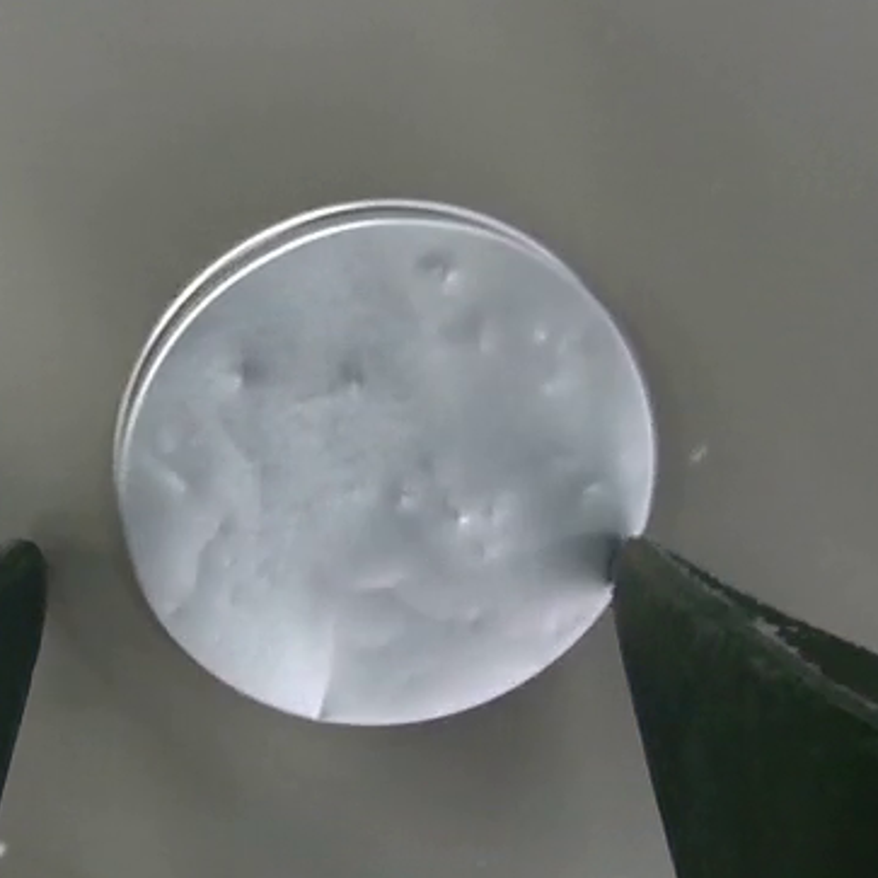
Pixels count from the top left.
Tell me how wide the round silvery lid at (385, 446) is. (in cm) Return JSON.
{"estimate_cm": 8.6}
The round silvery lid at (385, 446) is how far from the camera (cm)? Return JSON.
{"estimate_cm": 14.8}
